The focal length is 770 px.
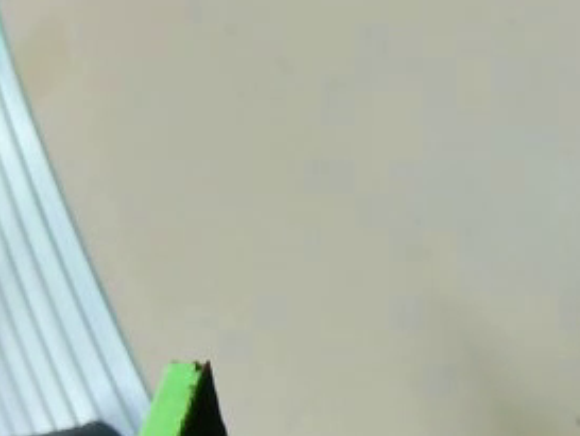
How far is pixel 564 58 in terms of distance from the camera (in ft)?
0.88

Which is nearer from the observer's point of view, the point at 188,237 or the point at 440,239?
the point at 440,239

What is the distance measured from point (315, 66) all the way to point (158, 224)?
0.368 ft

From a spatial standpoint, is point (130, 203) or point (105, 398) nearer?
point (130, 203)

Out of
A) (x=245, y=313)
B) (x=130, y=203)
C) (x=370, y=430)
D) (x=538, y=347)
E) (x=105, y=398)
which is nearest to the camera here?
(x=538, y=347)

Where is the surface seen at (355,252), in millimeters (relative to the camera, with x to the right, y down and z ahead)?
(27, 14, 316)

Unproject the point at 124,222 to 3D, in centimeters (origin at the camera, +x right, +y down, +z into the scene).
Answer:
(-8.5, 0.3, 39.1)

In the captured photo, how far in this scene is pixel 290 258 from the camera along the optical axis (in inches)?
13.11

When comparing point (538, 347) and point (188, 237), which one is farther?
point (188, 237)

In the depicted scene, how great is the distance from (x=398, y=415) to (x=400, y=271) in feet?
0.19

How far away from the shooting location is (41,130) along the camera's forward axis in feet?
1.42

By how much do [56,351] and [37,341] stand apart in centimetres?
2.7

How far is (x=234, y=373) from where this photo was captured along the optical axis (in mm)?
348

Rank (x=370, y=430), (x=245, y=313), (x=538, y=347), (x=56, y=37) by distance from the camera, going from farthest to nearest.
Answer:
(x=56, y=37), (x=245, y=313), (x=370, y=430), (x=538, y=347)

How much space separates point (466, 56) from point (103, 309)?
0.41 m

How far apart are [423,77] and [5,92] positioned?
0.51 metres

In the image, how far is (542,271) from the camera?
27.2 centimetres

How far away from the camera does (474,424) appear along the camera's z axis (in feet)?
0.93

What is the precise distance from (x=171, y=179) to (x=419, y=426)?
0.17 m

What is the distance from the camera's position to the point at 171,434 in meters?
0.12

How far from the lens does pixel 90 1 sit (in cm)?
41.5

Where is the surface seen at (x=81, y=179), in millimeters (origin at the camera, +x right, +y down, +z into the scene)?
(-114, -20, 410)

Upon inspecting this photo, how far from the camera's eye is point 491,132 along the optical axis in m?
0.28
